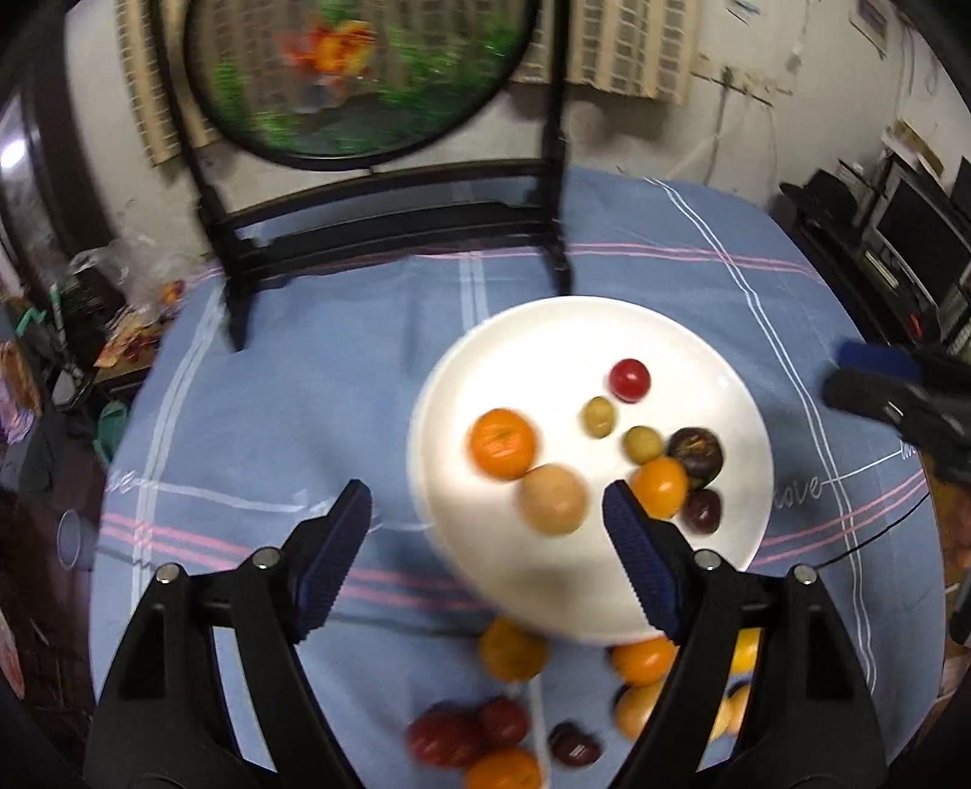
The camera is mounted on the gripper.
To bring the dark purple fruit near [696, 450] to the white plate near [516, 340], is the motion to the right or to the left in the image?
left
Is the width of the mandarin smaller than 100mm?
yes
Could you check if the little plum is to the left or right of the white plate near [516, 340] in this image?
right
Which way across the photo must the black stand near [389, 219] be dragged so that it reaches the smaller orange fruit near [660, 486]? Answer right or left.
right
In the photo, compared with the mandarin, is the black stand near [389, 219] down or up?
up
Keeping the dark purple fruit near [696, 450] where it is, which way must the mandarin be moved to reach it, right or left?
right
